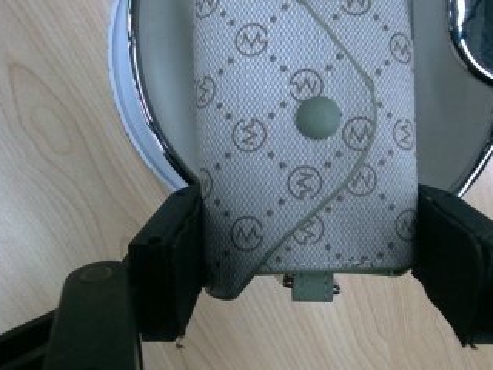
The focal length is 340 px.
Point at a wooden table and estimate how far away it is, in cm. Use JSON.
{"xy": [30, 154], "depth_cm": 16.2}
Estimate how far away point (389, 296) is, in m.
0.26
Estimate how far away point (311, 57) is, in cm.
8.0
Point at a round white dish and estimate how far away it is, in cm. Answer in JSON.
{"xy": [150, 116], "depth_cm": 11.0}
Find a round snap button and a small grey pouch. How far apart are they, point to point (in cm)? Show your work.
Round snap button: pixel (318, 117), depth: about 8.0 cm
Small grey pouch: pixel (304, 131), depth: about 8.1 cm
Offset across the image: about 0.4 cm
Depth offset = 8.1 - 8.0 = 0.1 cm
Distance = sqrt(offset across the image^2 + depth offset^2) = sqrt(0.4^2 + 0.1^2) = 0.4 cm
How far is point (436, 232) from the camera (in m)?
0.08
